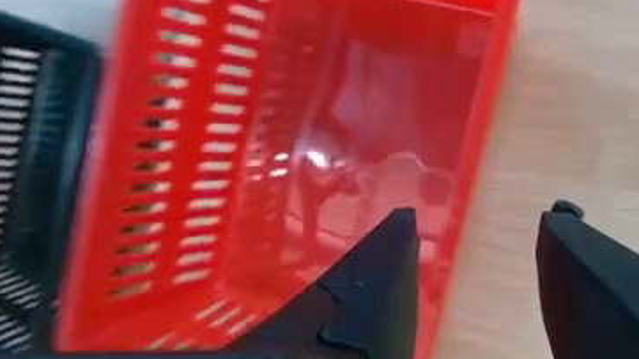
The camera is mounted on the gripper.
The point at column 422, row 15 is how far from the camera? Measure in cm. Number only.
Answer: 19.2
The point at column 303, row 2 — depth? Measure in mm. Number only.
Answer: 214
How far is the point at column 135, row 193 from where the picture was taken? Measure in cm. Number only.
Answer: 20.2
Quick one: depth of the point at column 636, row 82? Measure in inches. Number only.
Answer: 6.3
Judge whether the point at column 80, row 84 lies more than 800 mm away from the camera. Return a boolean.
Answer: False
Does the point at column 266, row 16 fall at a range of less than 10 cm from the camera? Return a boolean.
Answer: False
